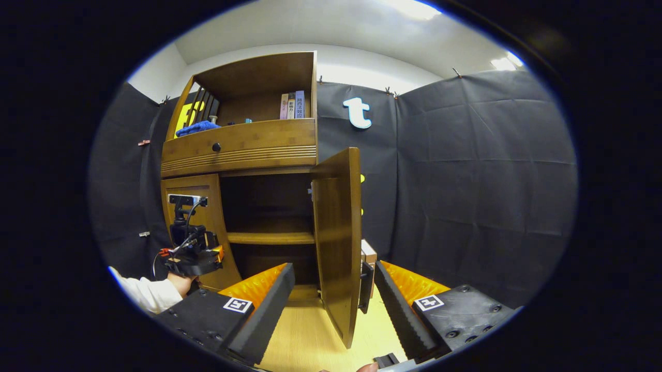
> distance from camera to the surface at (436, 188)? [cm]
83.3cm or so.
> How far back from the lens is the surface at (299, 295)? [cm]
I'd say 51.1cm.
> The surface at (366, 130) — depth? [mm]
Depth: 1036mm.
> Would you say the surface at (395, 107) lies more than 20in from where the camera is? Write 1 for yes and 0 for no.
1
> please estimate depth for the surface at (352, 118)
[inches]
It's roughly 39.1in from the lens.
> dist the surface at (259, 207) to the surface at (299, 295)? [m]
0.526m
